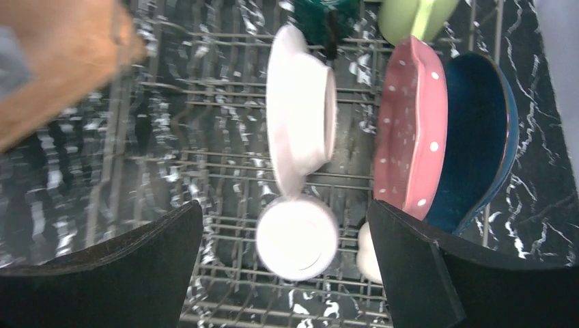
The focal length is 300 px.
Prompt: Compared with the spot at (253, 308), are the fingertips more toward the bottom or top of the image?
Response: top

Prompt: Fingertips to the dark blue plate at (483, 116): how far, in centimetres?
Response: ~21 cm

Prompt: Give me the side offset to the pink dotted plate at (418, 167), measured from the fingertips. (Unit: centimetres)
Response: 9 cm right

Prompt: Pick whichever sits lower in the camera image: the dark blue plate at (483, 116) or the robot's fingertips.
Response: the robot's fingertips

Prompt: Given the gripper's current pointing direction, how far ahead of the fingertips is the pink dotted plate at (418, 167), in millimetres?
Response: ~53 mm

